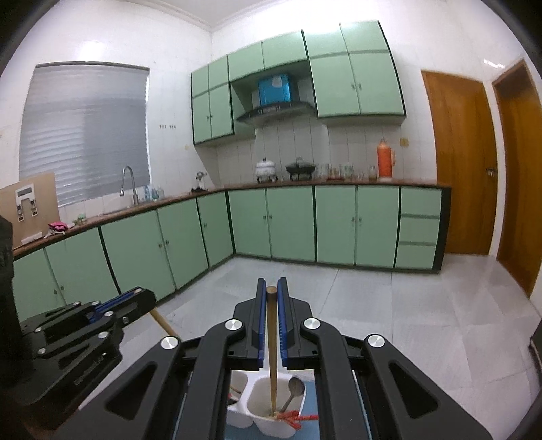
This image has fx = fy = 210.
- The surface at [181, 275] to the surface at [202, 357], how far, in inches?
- It comes to 69.1 in.
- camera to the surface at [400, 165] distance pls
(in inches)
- It's about 68.4 in away.
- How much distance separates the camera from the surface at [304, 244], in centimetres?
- That's 190.0 cm.
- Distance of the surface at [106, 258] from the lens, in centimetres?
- The depth is 103.8 cm.
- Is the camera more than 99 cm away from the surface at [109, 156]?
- Yes.
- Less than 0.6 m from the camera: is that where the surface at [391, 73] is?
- No.
